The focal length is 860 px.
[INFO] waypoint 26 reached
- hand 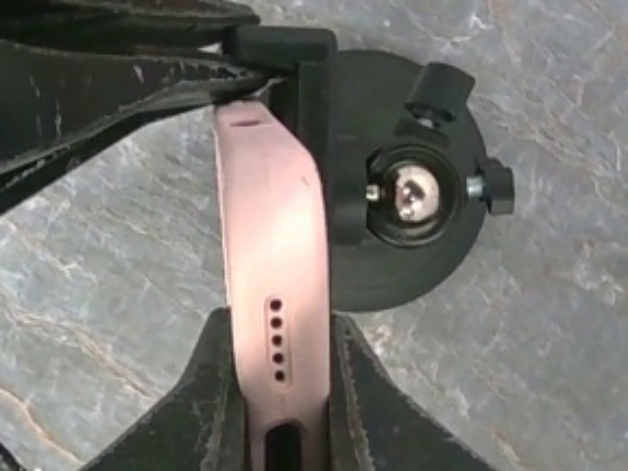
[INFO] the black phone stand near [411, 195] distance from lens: 0.198 metres
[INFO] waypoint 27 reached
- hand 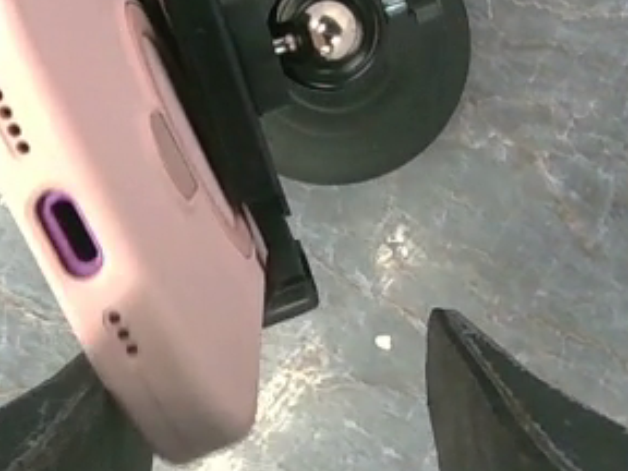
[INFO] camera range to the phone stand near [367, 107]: 0.352 metres
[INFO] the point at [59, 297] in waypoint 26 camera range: 0.376 metres
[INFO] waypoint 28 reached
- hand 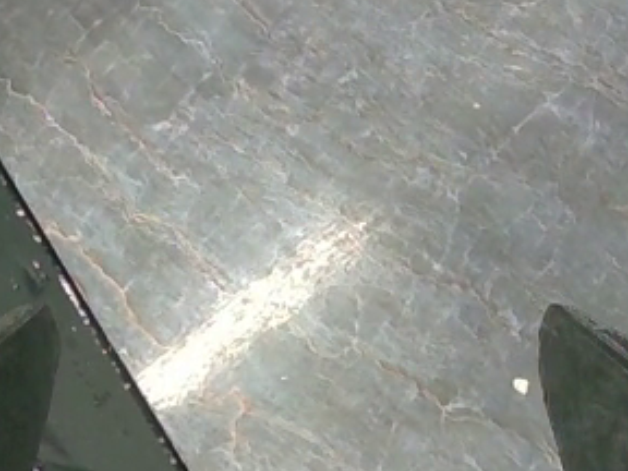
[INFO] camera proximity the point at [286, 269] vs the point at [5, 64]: The point at [286, 269]
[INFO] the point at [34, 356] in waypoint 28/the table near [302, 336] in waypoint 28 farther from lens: The table near [302, 336] in waypoint 28
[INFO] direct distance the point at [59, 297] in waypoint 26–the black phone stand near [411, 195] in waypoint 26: 0.226 metres
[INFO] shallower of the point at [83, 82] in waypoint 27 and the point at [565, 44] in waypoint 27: The point at [83, 82] in waypoint 27
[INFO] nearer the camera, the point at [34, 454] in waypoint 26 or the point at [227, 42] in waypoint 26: The point at [227, 42] in waypoint 26
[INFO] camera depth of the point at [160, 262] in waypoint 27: 0.106 metres
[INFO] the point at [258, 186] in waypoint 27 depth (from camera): 0.175 metres
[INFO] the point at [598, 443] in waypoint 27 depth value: 0.088 metres
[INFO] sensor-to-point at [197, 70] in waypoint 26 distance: 0.168 metres
